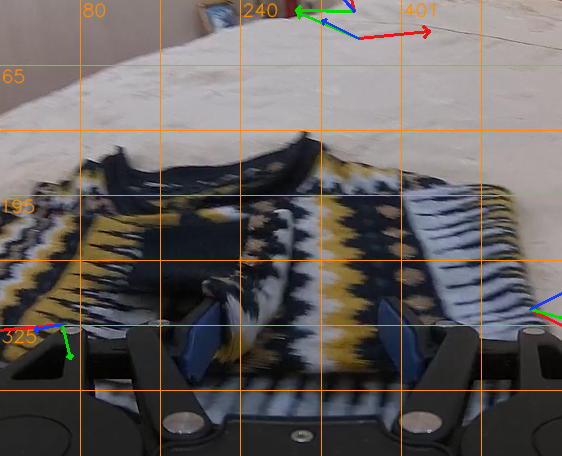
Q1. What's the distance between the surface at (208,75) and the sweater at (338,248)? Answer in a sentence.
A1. The direct distance between the surface at (208,75) and the sweater at (338,248) works out to 43.5 cm.

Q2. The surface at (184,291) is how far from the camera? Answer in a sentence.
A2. Relative to the camera, the surface at (184,291) sits at a depth of 18.2 cm.

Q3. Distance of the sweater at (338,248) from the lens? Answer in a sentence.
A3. Measured from the camera, the sweater at (338,248) is 21.0 cm away.

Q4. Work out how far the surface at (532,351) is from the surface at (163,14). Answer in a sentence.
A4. A straight line from the surface at (532,351) to the surface at (163,14) would be 153.9 cm long.

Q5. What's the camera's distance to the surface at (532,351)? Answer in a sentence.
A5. From where the picture was taken, the surface at (532,351) is about 7.4 cm away.

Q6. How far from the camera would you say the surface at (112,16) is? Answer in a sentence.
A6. In camera coordinates, the surface at (112,16) has a depth of 116.2 cm.

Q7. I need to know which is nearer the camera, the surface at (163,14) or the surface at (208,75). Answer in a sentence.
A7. Of the two, the surface at (163,14) and the surface at (208,75), the one nearest the camera is the surface at (208,75).

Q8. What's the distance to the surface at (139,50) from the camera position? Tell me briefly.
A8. The scene depth at the surface at (139,50) is 129.6 cm.

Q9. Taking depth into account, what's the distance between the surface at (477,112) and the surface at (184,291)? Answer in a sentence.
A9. Measured point to point, the surface at (477,112) and the surface at (184,291) are 33.2 cm apart.

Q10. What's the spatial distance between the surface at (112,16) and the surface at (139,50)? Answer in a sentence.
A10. The Euclidean distance from the surface at (112,16) to the surface at (139,50) measures 17.6 cm.

